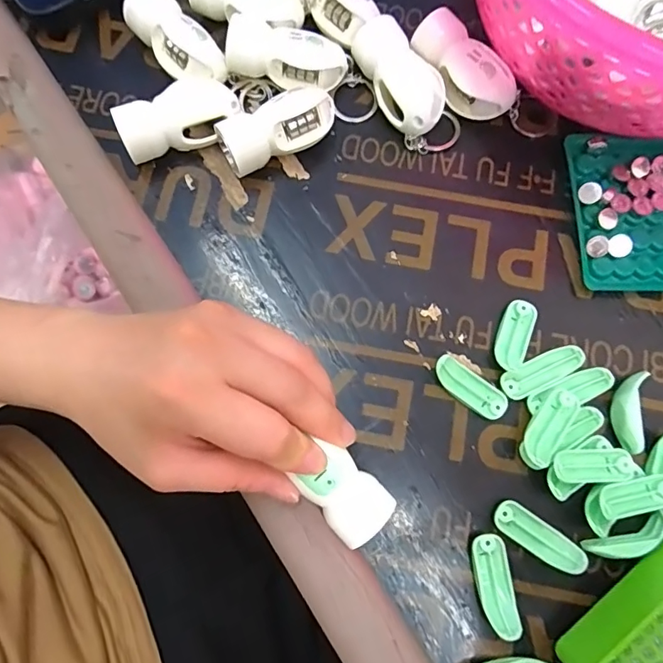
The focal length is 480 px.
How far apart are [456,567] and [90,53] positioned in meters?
0.358

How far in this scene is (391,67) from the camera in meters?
0.269

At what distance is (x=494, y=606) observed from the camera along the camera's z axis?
8.55 inches

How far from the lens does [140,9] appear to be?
0.270m

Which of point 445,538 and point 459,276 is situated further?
point 459,276

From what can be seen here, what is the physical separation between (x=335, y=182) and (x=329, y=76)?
0.194ft

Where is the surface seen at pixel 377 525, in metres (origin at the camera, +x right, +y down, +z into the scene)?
(0.020, 0.084, 0.208)

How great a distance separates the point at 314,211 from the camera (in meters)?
0.272

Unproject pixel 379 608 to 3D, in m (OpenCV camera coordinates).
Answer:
(0.022, 0.124, 0.215)

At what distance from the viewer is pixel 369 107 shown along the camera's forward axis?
29.0cm

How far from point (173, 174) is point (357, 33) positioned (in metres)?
0.133

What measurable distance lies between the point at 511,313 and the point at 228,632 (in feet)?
0.835

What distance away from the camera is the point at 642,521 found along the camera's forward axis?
0.771 feet

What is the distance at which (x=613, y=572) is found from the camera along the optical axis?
0.230 m

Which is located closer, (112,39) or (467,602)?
(467,602)

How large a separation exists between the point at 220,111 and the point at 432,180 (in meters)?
0.125

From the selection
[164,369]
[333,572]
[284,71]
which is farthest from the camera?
[284,71]

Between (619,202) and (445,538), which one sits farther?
(619,202)

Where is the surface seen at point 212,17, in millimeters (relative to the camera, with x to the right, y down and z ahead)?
(-72, -189, 287)

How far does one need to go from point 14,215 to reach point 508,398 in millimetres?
826

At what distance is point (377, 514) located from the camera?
0.688 ft

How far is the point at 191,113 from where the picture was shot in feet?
0.845

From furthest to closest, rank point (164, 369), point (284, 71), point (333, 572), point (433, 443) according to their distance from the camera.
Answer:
point (284, 71)
point (433, 443)
point (333, 572)
point (164, 369)
